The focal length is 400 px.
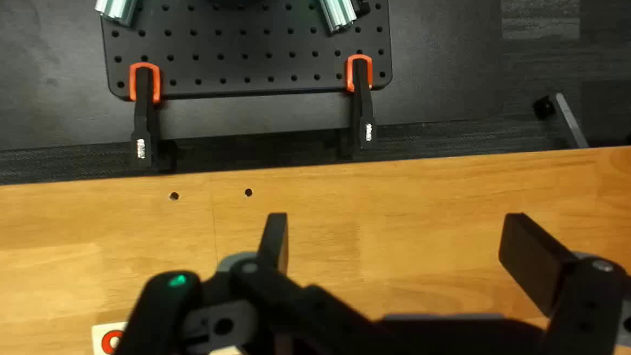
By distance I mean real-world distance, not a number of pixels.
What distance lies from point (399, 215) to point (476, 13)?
0.270 metres

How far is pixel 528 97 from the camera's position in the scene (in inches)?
53.52

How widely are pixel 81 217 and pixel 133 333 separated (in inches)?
16.00

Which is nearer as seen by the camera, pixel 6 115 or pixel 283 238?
pixel 283 238

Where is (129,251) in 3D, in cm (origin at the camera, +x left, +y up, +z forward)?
(20.4, -8.2, 44.2)

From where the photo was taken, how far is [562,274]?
0.392ft

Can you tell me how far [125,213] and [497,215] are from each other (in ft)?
1.445

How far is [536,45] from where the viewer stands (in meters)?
1.359

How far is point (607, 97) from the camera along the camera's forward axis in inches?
54.97

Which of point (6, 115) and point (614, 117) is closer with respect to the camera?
point (6, 115)

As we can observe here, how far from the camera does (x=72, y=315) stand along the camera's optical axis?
43.7 cm

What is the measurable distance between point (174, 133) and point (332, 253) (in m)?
0.227

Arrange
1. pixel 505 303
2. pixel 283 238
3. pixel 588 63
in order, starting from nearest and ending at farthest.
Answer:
pixel 283 238
pixel 505 303
pixel 588 63

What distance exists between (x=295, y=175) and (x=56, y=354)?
32.2cm

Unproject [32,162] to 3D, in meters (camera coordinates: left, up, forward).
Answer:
(0.777, 0.042, 1.121)

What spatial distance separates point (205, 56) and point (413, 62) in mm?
244

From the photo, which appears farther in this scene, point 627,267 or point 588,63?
point 588,63

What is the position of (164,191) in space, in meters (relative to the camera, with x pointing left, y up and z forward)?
(0.166, -0.016, 0.445)

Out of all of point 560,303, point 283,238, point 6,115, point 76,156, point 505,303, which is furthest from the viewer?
point 76,156

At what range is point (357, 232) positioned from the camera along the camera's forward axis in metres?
0.474

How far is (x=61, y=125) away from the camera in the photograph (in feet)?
1.439

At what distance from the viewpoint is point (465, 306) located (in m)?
0.494

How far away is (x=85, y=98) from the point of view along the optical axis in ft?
1.447
